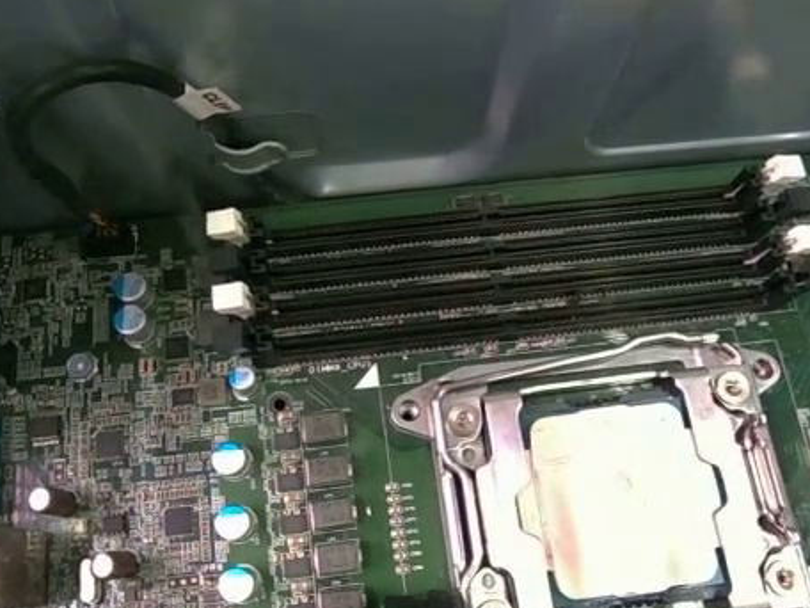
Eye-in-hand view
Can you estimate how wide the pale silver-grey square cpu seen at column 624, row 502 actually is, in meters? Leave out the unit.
0.045

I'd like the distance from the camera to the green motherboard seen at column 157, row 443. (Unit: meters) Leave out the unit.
0.175

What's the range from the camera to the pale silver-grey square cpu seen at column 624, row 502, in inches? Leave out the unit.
6.5

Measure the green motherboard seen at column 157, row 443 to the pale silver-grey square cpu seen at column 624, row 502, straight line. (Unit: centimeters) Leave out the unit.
11.4

